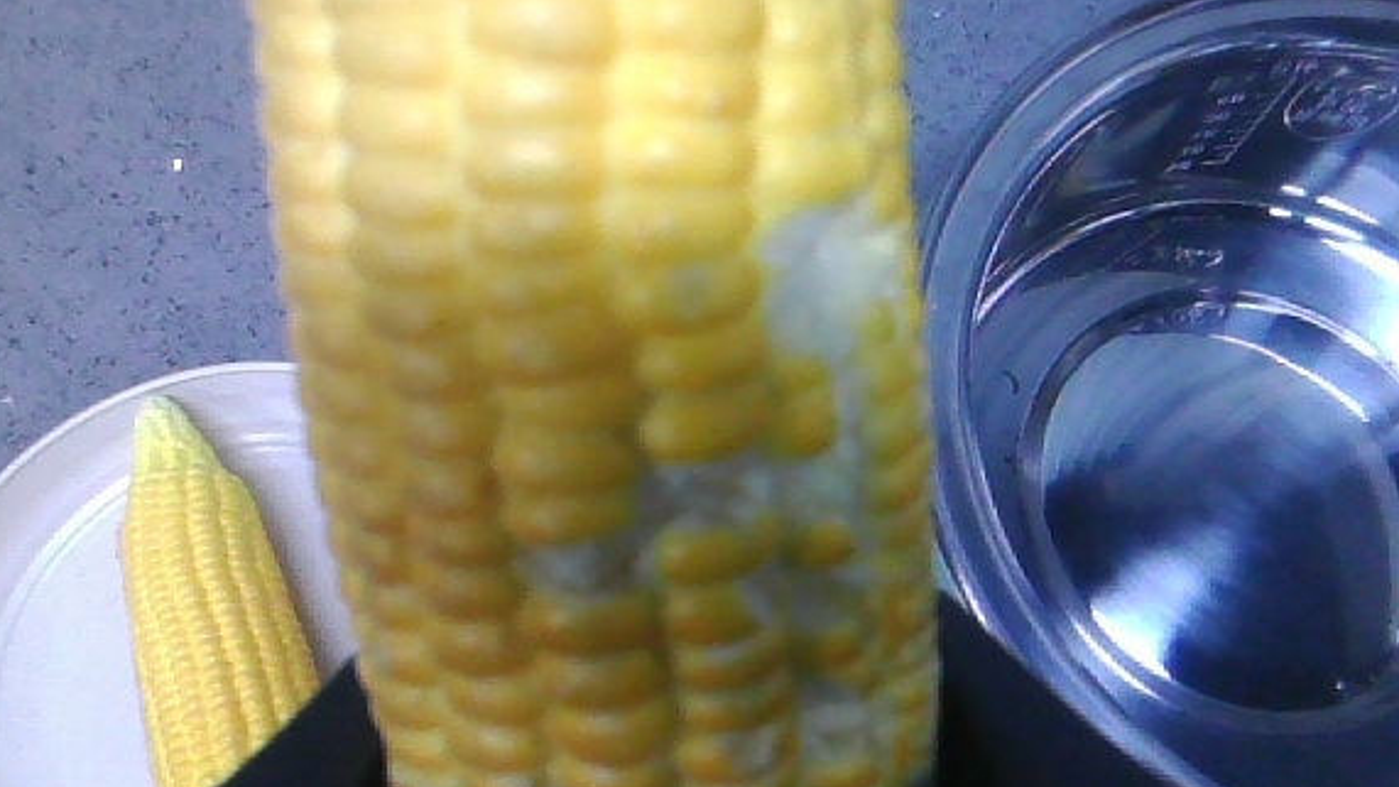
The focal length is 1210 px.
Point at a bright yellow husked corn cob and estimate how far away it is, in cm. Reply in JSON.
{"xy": [586, 109], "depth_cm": 7.2}
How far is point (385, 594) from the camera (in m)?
0.085
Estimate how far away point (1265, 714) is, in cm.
35.2
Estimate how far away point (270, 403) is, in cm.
39.2
